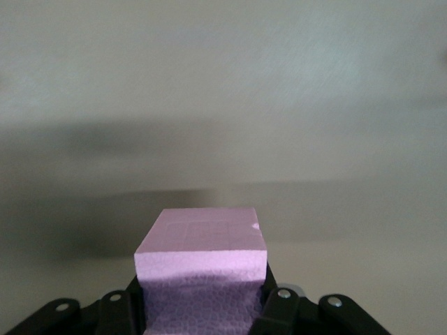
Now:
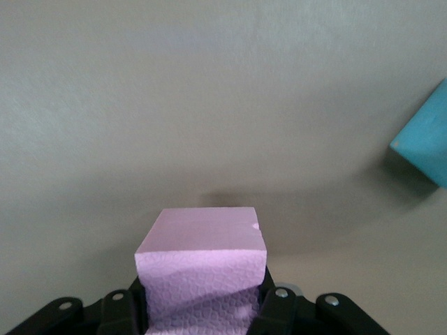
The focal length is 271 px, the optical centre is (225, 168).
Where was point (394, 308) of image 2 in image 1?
out of view
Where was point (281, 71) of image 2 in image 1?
hidden
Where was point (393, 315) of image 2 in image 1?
out of view
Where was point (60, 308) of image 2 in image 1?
on the gripper
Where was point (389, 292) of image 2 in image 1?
out of view
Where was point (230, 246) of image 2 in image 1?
moved
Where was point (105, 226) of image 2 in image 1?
out of view
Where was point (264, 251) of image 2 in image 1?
moved
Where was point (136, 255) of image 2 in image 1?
moved
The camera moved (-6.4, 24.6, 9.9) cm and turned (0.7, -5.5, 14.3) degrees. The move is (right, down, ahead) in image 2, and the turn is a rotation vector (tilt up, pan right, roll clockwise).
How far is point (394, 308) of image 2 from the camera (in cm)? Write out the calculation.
In image 1: out of view, so can't triangulate
Depth by eye ≈ 23.6 cm
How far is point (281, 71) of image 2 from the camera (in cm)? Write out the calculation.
In image 1: hidden, so can't triangulate
Depth by eye ≈ 19.0 cm
